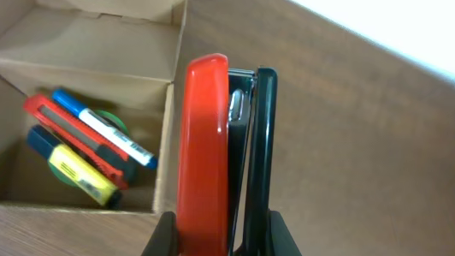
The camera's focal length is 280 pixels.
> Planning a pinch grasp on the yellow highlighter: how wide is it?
0.025 m
